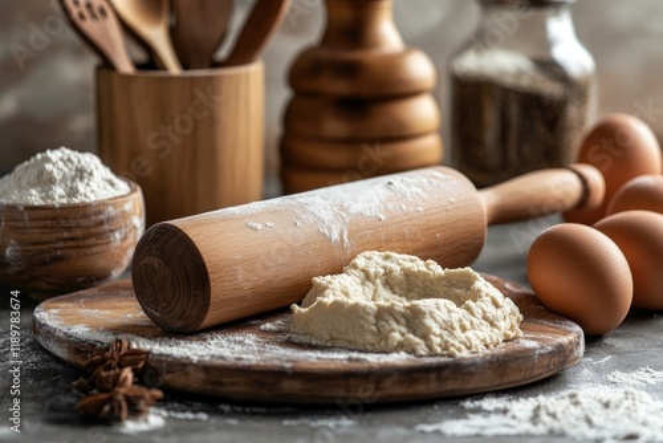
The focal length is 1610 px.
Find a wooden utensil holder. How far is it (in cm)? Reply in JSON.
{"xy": [184, 135], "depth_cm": 89.4}
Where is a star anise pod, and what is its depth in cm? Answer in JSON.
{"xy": [121, 399], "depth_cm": 66.7}
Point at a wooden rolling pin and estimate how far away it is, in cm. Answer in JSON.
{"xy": [330, 236], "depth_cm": 76.4}
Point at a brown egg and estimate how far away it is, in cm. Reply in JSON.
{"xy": [581, 276], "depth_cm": 74.8}
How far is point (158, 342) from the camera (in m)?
0.710
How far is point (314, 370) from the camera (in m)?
0.675
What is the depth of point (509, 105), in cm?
99.8
